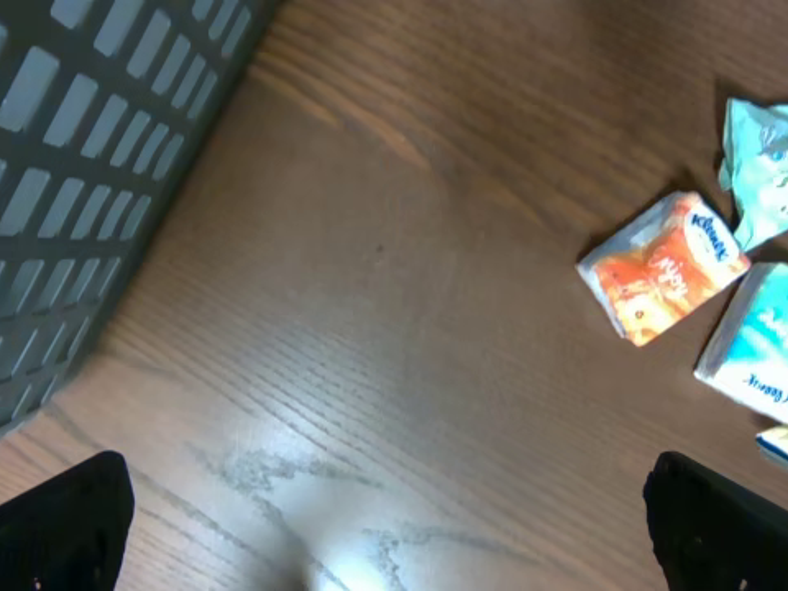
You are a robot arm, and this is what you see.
Q: How far is the orange pack laterally from where the fingertips are? Answer in millimetres.
A: 149 right
Q: In gripper-forward terms, how far away is the orange pack from the tips? Answer in millimetres. Just the number.
A: 185
